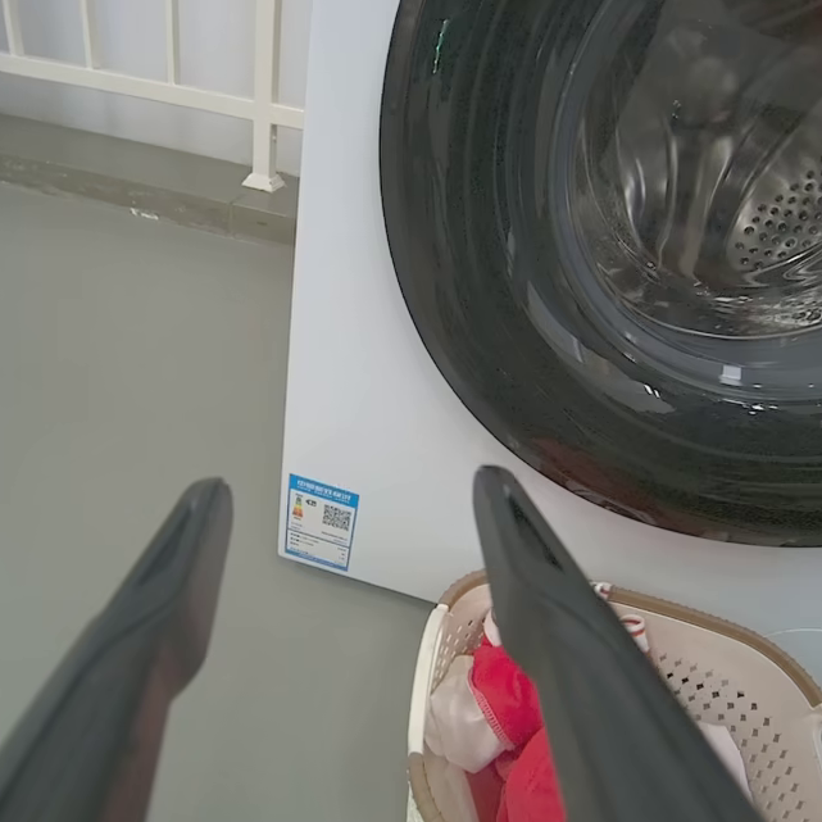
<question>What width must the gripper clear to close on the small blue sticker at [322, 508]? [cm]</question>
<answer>About 5.5 centimetres</answer>
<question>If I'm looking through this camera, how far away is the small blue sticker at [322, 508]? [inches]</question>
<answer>About 19.7 inches</answer>
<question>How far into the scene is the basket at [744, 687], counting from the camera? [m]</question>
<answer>About 0.439 metres</answer>
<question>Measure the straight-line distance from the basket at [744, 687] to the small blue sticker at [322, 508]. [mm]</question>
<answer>About 330 millimetres</answer>
